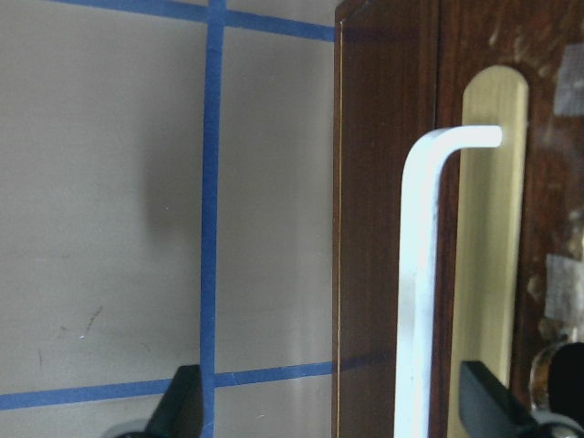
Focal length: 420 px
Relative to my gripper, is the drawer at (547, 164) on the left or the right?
right

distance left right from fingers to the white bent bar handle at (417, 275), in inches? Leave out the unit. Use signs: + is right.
1.2

